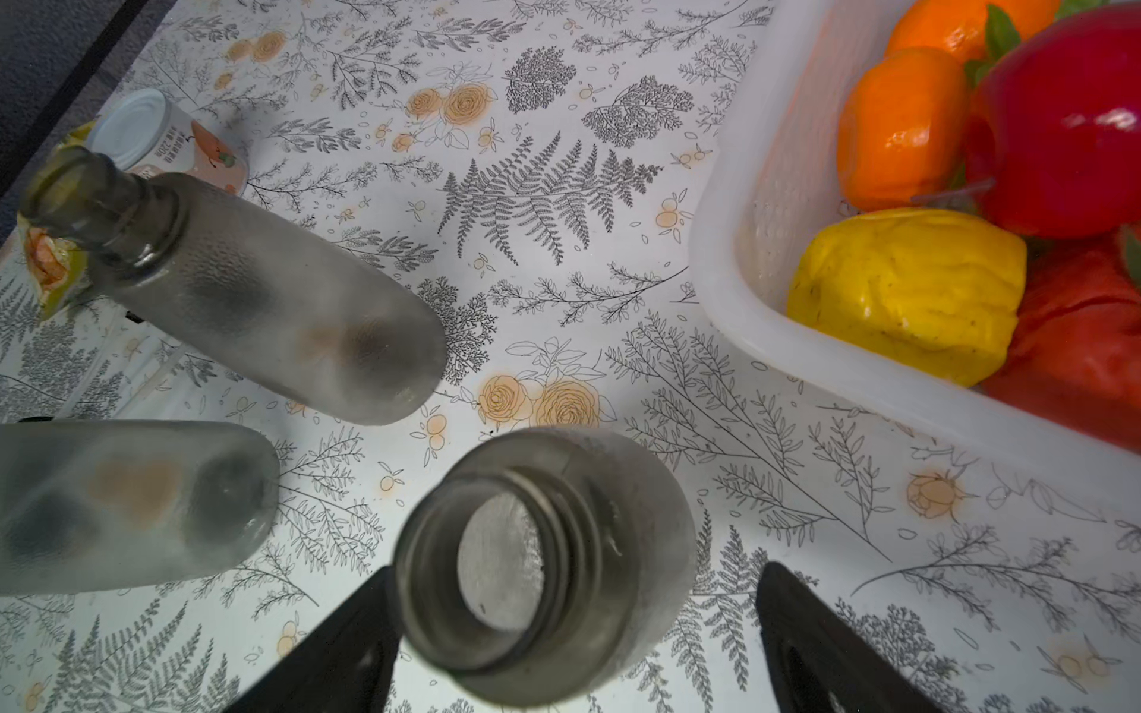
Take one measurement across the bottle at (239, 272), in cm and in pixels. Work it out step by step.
Actual size ≈ 5.6 cm
Opposite edges: (198, 348), (272, 214)
Size in pixels = √((272 − 198)² + (348 − 214)²) = 153 px
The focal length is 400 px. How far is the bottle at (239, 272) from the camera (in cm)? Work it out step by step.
Depth = focal length × actual size / size in pixels = 400 × 5.6 / 153 = 14.6 cm
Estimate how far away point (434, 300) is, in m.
0.266
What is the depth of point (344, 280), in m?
0.180
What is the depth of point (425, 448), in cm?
23.6
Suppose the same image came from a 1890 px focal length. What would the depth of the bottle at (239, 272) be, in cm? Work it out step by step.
Depth = focal length × actual size / size in pixels = 1890 × 5.6 / 153 = 69.2 cm
